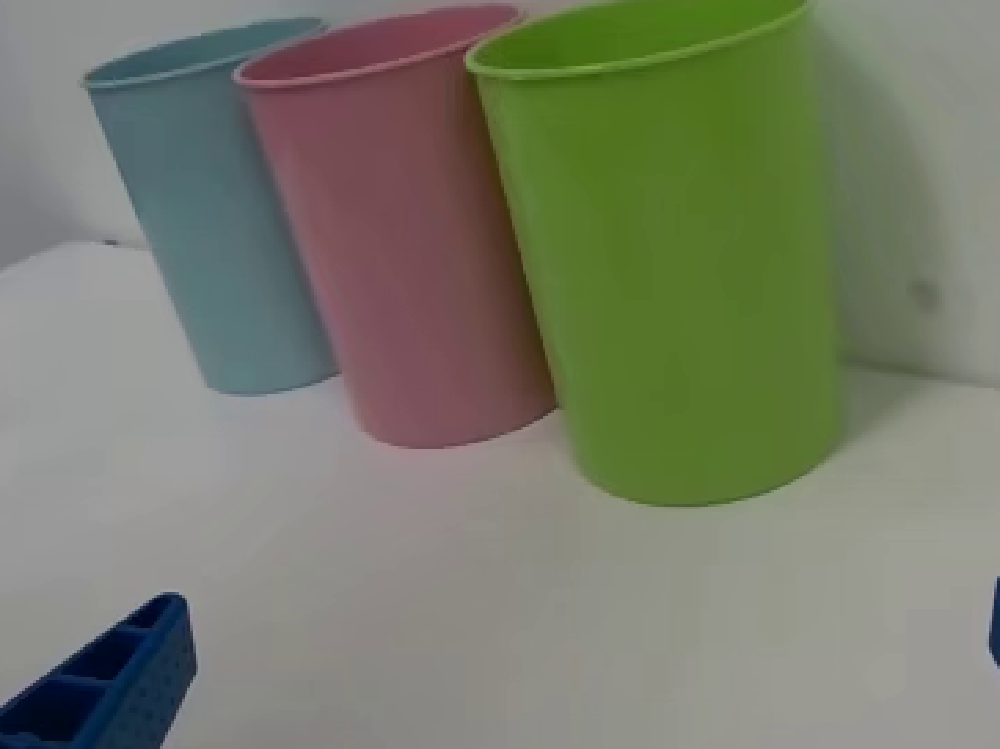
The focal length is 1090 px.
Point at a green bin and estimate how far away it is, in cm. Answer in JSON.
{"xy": [668, 205], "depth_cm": 46.3}
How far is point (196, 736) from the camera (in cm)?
44.7
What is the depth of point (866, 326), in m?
0.61
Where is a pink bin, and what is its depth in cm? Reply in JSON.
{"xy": [384, 169], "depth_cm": 55.2}
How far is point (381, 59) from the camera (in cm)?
68.3
